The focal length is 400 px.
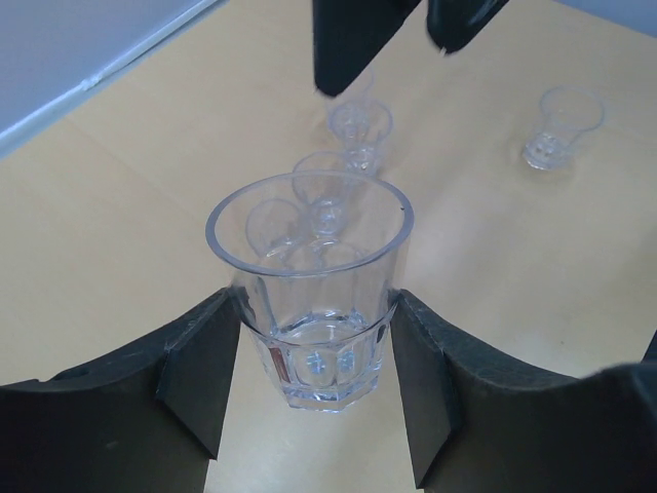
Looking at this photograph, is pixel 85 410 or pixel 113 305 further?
pixel 113 305

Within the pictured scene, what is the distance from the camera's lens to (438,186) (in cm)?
45.0

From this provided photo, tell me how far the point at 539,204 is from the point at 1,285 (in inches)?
22.62

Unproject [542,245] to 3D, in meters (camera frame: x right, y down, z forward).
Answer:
(0.218, -0.007, 0.412)

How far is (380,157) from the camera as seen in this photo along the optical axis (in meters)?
0.47

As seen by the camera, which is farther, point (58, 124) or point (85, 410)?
point (58, 124)

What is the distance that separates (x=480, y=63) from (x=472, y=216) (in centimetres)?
24.7

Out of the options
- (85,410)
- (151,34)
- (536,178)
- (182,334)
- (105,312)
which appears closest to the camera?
(85,410)

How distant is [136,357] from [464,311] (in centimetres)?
34.6

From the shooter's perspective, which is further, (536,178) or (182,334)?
(536,178)

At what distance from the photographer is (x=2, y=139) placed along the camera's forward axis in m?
0.51

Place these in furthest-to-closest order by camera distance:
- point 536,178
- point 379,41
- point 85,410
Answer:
point 536,178 → point 379,41 → point 85,410

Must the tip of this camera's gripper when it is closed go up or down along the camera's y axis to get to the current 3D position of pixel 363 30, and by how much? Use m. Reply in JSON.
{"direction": "up", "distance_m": 0.125}

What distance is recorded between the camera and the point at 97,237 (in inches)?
17.02

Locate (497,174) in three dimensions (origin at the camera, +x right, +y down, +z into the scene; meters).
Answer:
(0.189, -0.089, 0.455)

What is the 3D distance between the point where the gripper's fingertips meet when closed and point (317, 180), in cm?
4.4

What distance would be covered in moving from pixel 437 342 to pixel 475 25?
0.293 ft

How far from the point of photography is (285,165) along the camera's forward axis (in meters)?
0.47

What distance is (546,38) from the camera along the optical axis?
557 mm

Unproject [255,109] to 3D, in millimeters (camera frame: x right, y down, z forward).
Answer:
(-97, -182, 511)

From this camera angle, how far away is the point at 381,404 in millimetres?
348

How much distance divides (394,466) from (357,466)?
30 millimetres

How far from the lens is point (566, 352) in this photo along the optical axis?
363mm

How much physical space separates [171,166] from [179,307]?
0.587ft

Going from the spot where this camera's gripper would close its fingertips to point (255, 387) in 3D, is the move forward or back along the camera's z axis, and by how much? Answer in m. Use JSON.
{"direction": "forward", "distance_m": 0.207}

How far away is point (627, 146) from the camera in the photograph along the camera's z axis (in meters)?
0.47

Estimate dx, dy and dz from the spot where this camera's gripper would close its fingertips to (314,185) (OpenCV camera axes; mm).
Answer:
(-1, -42, 6)
